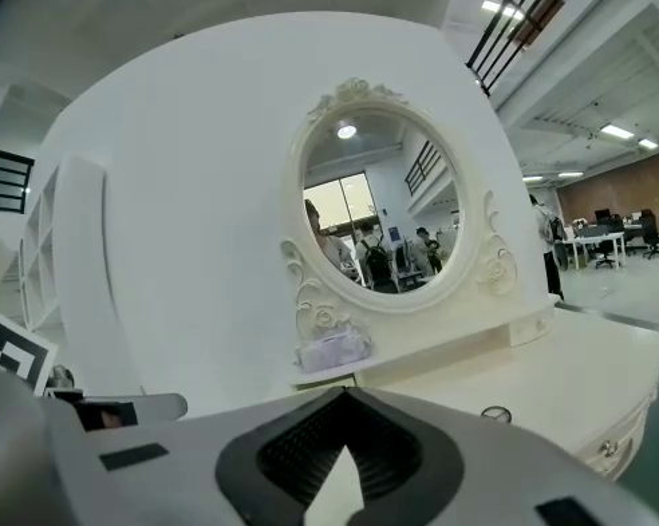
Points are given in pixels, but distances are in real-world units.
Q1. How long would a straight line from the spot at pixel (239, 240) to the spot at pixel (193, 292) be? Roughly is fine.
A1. It's about 233 mm.

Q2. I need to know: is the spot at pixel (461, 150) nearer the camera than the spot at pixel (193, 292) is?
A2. Yes.

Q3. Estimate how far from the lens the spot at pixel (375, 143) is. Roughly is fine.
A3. I'd estimate 566 mm.

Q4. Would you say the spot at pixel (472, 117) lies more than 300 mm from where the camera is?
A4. Yes.

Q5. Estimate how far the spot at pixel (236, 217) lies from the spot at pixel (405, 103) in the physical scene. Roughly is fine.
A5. 592 mm

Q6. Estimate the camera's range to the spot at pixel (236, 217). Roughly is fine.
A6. 575 mm from the camera.

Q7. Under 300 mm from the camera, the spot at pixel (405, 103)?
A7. No.

